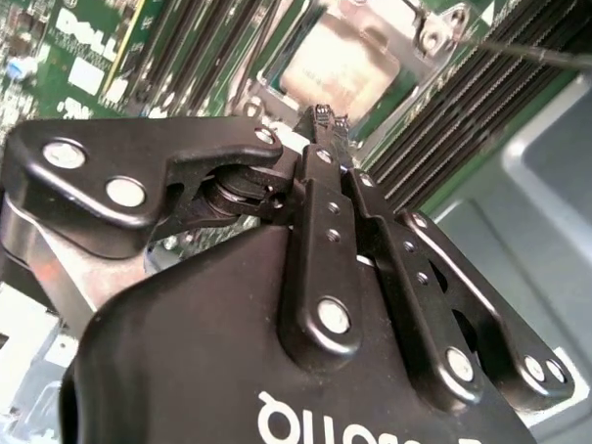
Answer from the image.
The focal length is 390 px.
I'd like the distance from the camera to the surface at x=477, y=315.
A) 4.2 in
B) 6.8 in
A
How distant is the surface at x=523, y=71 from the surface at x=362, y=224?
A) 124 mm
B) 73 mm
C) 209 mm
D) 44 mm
A
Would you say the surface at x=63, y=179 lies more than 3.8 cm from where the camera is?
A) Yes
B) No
A
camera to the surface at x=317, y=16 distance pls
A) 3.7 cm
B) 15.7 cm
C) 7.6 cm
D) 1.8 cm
B
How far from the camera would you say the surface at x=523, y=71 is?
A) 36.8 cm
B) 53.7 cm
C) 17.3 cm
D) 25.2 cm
C
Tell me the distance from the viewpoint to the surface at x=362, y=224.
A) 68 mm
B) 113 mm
B
